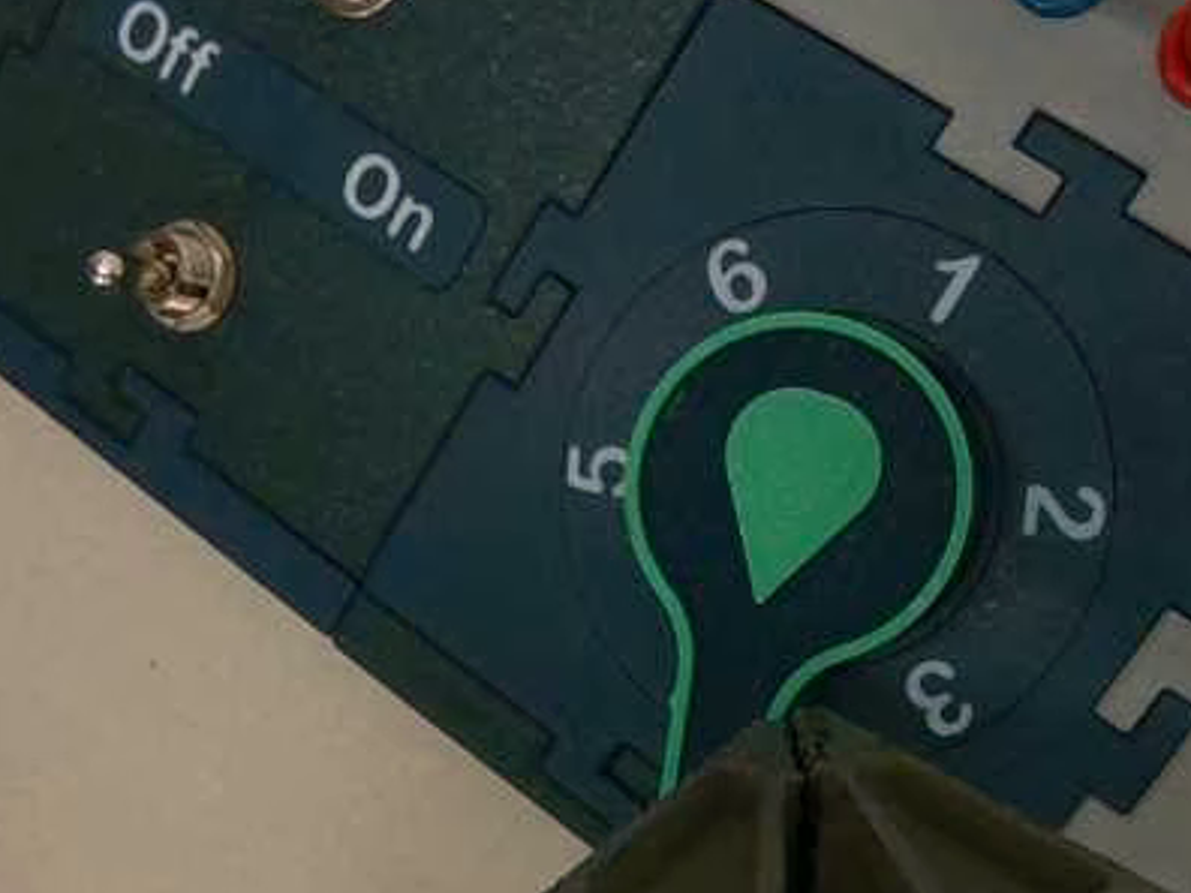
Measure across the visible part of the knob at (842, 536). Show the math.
True size ~ 4.0 cm
Edges: (638, 563), (972, 519)
Size in pixels = sqrt((972 - 638)**2 + (563 - 519)**2) = 337 px
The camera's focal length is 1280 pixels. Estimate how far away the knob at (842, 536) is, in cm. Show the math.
Distance = focal length * true size / size in pixels = 1280 * 4.0 / 337 = 15.2 cm
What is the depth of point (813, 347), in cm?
14.8
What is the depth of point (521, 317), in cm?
17.8
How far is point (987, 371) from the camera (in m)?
0.162
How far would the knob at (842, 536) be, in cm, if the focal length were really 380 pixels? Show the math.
Distance = focal length * true size / size in pixels = 380 * 4.0 / 337 = 4.5 cm
